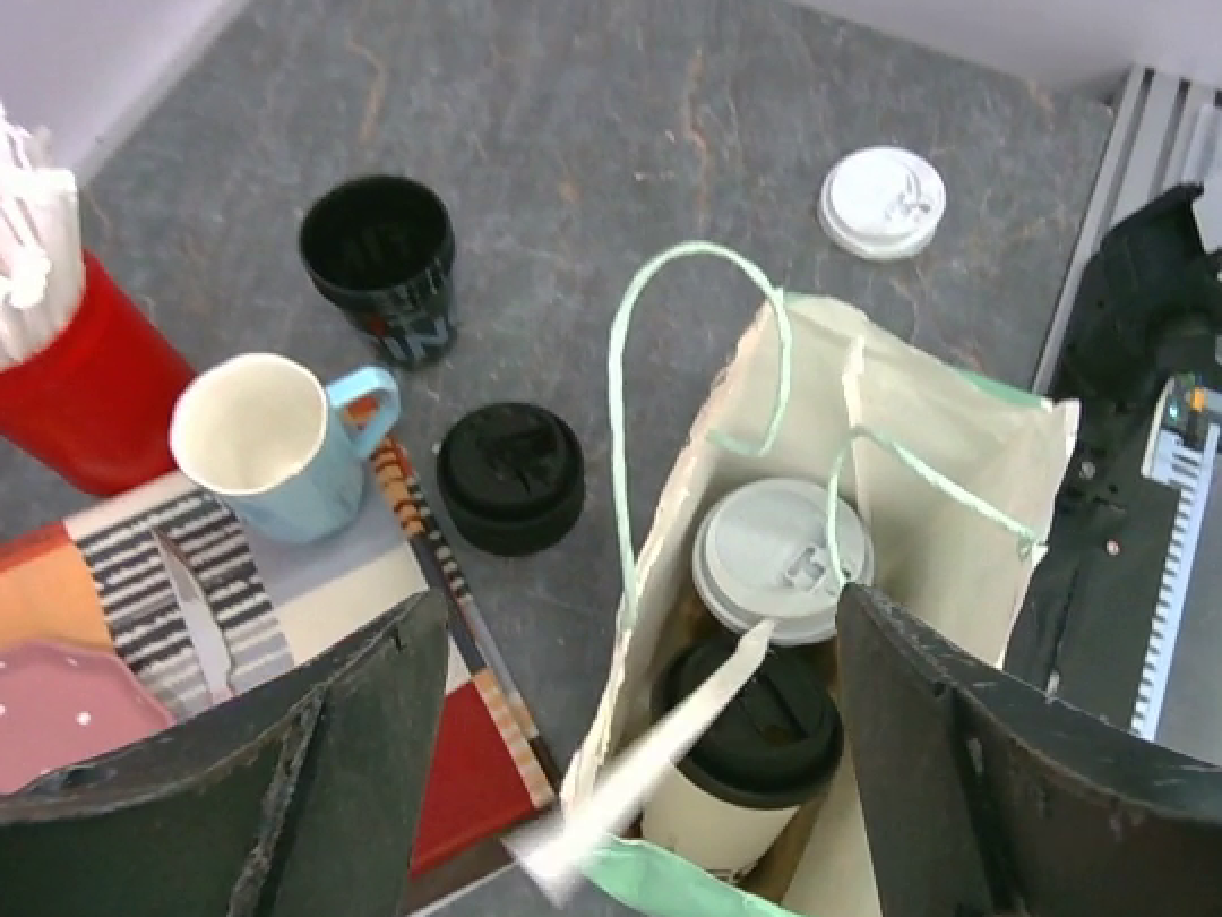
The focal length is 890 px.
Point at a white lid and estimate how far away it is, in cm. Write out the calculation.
Position in the image: (881, 200)
Edge pixels: (820, 203), (944, 203)
Apparent size = 944 - 820 = 124 px
Actual size ≈ 9.1 cm
Distance from the camera = focal length × actual size / apparent size = 890 × 9.1 / 124 = 65.3 cm
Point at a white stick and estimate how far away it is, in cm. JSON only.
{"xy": [596, 816], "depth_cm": 26.3}
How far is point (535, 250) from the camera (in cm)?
65.4
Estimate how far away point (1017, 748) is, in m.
0.080
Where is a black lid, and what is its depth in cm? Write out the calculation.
Position in the image: (510, 460)
Edge pixels: (511, 404), (511, 555)
Apparent size = 555 - 404 = 151 px
Actual size ≈ 9.3 cm
Distance from the camera = focal length × actual size / apparent size = 890 × 9.3 / 151 = 54.8 cm
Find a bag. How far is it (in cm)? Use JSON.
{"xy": [881, 415], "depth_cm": 35.2}
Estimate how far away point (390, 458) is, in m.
0.577
